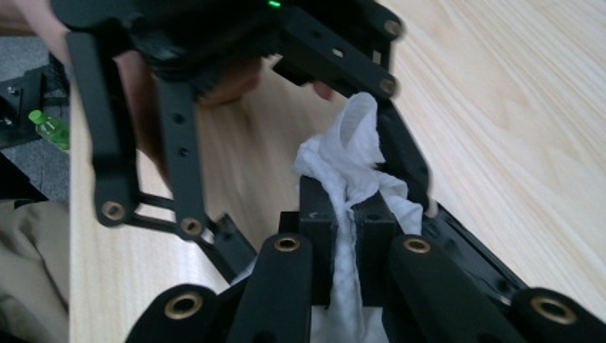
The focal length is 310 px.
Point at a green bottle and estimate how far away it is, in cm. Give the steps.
Position in the image: (50, 129)
Opposite edges: (45, 137), (58, 117)
Size in pixels = √((58 − 45)² + (137 − 117)²) = 24 px
Real size ≈ 6.4 cm
Distance from the camera = focal length × real size ÷ size in pixels = 310 × 6.4 ÷ 24 = 82.7 cm
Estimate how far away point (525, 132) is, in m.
0.17
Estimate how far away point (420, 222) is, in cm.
9.2
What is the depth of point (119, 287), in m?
0.14
